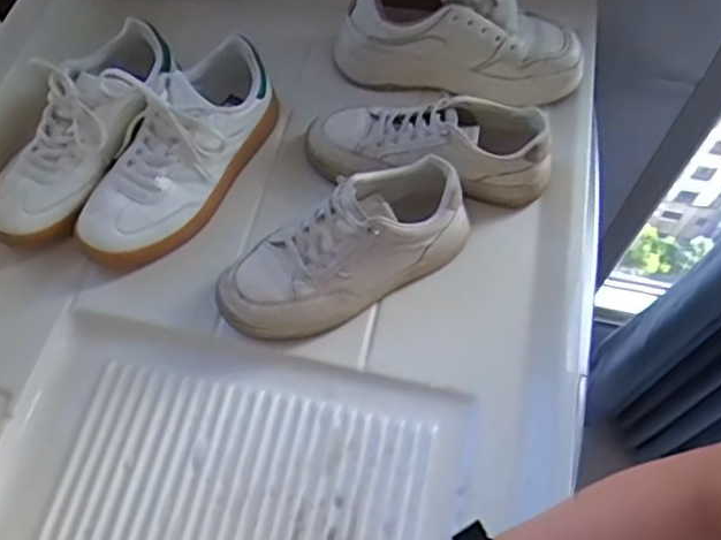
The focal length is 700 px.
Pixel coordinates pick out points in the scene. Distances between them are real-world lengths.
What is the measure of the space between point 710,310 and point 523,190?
52.6 centimetres

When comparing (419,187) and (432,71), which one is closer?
(419,187)

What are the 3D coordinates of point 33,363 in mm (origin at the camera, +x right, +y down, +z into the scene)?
(-276, 79, 593)

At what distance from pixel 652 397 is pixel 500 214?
78.1cm

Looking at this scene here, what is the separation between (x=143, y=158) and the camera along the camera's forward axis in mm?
613

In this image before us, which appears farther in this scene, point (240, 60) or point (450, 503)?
point (240, 60)

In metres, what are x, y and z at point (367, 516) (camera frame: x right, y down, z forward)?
(0.006, 0.188, 0.545)

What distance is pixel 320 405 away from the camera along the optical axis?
585 millimetres

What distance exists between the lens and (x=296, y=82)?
79.0 cm

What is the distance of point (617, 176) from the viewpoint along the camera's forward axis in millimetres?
1472

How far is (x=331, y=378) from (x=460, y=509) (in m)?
0.14

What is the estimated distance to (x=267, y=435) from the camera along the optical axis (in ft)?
1.91

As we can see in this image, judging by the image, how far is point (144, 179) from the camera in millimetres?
611

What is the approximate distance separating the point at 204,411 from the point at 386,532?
17.7cm

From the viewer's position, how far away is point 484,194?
2.194ft

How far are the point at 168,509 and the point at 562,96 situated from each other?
0.55 meters

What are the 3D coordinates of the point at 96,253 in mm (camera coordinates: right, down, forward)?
(-228, -14, 603)

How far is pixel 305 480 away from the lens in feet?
1.85

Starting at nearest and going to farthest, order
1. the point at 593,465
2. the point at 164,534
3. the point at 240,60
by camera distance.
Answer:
the point at 164,534 < the point at 240,60 < the point at 593,465

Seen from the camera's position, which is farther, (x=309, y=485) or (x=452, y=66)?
(x=452, y=66)

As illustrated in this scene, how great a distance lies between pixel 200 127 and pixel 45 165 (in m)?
0.14

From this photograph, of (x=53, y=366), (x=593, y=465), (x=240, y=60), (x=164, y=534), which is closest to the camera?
(x=164, y=534)

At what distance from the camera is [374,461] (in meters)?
0.56
